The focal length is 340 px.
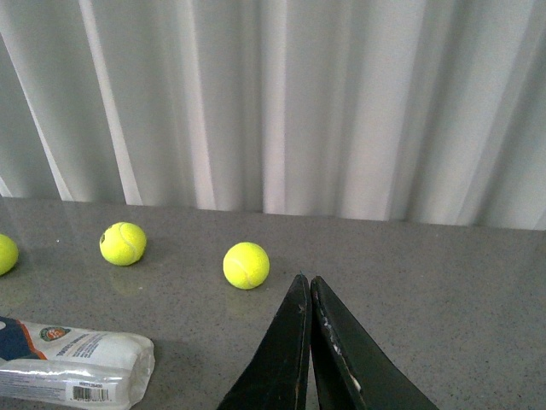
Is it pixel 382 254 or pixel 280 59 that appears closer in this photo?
pixel 280 59

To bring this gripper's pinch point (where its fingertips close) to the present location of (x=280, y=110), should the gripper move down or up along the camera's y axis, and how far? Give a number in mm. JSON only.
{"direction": "up", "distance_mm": 195}

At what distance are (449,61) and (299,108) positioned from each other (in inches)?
10.21

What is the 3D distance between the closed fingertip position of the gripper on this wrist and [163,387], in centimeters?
34.9

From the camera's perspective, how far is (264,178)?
2.267ft

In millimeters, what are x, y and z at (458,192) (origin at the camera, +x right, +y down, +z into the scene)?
(356, -32, 649)

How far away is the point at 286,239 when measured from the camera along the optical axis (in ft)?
2.070

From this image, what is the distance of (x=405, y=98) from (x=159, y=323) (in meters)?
0.517

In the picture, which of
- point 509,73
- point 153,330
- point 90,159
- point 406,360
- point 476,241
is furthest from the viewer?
point 90,159

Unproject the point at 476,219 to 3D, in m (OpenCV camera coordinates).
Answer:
(0.420, 0.021, 0.697)

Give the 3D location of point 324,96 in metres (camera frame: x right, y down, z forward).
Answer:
(0.091, -0.199, 0.603)

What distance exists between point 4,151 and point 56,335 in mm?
562

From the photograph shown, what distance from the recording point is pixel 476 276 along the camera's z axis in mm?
546

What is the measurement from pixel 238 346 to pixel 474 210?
1.786ft

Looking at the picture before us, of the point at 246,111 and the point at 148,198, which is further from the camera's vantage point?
the point at 148,198

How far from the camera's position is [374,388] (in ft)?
0.197

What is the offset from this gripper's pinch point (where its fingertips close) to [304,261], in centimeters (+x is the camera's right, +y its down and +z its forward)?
(4.4, 6.6, 47.2)

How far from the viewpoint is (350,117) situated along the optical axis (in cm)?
61.8

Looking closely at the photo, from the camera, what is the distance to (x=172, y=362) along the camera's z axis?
1.317 ft

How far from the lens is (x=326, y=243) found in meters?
0.619

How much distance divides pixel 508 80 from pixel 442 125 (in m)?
0.115

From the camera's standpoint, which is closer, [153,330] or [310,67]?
[153,330]

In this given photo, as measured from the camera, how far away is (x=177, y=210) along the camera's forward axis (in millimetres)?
717

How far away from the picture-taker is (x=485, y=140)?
589 millimetres

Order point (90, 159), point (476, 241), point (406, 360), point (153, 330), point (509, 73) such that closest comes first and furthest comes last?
point (406, 360), point (153, 330), point (509, 73), point (476, 241), point (90, 159)

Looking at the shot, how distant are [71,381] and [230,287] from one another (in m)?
0.240

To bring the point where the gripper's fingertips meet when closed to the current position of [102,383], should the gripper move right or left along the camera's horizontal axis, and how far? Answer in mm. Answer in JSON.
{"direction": "left", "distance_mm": 167}
